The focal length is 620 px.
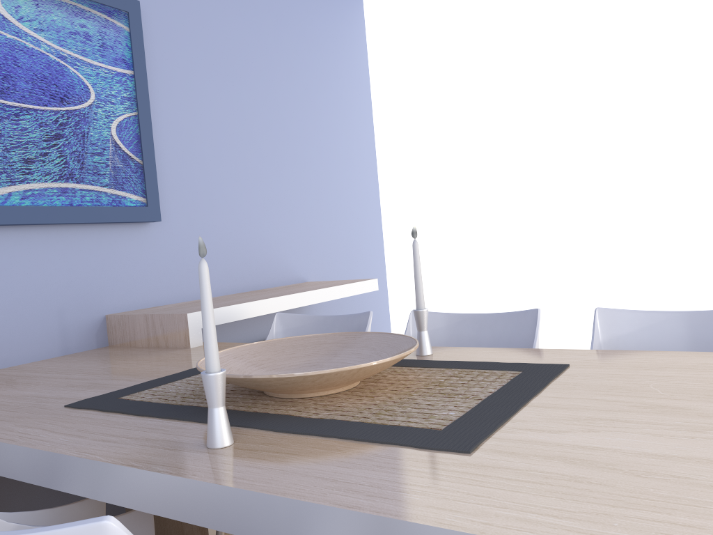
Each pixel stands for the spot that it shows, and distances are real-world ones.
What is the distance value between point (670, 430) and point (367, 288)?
2.27 m

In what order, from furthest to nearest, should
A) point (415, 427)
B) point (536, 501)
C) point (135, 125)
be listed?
1. point (135, 125)
2. point (415, 427)
3. point (536, 501)

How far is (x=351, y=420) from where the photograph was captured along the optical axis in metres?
1.10

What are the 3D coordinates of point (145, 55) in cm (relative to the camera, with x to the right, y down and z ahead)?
(-89, -90, 262)

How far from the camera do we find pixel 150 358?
2006 mm

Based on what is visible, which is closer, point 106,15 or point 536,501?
point 536,501

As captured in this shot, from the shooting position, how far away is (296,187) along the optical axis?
3441mm

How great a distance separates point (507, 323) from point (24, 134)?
172 cm

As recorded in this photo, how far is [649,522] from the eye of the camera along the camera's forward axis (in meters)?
0.64

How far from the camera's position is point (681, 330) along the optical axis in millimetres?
1680

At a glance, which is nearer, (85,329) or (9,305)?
(9,305)

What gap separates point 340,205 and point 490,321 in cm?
198

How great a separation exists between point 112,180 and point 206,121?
0.67 metres

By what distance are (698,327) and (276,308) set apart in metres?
1.53

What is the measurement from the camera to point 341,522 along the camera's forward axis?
739 millimetres

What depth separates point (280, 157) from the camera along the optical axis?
11.0 feet

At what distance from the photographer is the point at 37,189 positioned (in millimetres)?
2122

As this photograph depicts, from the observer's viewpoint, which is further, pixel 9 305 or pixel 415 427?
pixel 9 305

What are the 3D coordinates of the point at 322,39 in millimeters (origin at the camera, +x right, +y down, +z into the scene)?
(-208, -1376, 3726)

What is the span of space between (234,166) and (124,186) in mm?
717

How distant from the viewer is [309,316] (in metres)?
2.37

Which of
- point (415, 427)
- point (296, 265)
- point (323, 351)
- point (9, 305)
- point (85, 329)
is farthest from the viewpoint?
point (296, 265)

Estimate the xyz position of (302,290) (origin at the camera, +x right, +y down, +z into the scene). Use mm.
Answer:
(-244, 105, 2790)
